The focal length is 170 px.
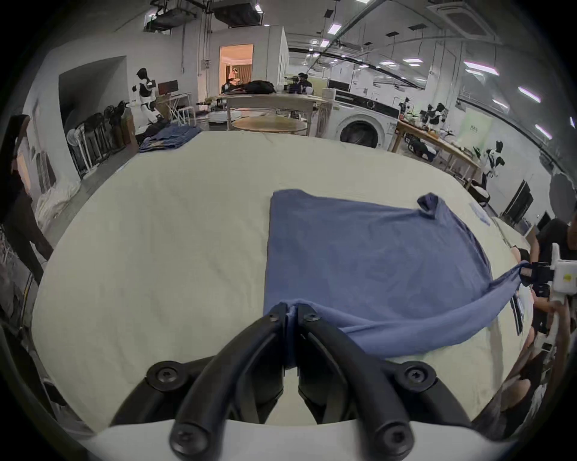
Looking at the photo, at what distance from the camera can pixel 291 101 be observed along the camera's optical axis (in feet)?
3.59

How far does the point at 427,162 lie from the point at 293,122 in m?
3.67

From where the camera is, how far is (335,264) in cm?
26.6

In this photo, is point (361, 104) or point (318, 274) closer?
point (318, 274)

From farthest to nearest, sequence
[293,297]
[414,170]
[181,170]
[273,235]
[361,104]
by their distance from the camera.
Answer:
[361,104] > [414,170] > [181,170] > [273,235] > [293,297]

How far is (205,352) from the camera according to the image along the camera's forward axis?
0.16m

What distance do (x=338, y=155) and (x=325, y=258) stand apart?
51.1 cm

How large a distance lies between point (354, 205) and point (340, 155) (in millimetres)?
359

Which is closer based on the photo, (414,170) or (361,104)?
(414,170)

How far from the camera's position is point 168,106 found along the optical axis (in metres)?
2.62

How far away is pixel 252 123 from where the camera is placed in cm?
142.0

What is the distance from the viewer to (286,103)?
112.2 centimetres

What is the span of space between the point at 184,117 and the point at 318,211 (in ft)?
14.89

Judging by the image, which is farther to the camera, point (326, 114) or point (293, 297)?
point (326, 114)

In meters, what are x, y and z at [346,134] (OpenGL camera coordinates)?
(0.479, 0.804, -1.222)

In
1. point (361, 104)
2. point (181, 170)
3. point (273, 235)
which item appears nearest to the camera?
point (273, 235)

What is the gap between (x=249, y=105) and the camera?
1.13m

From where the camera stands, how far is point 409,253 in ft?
0.96

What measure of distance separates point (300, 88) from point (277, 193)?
2.56m

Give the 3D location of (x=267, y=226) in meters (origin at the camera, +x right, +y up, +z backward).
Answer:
(-0.040, 0.008, -0.312)

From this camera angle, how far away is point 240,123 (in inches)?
56.09

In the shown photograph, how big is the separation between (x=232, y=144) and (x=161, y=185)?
0.34 metres

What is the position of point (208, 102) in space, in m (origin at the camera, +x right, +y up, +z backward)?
(-0.638, 1.023, -1.008)
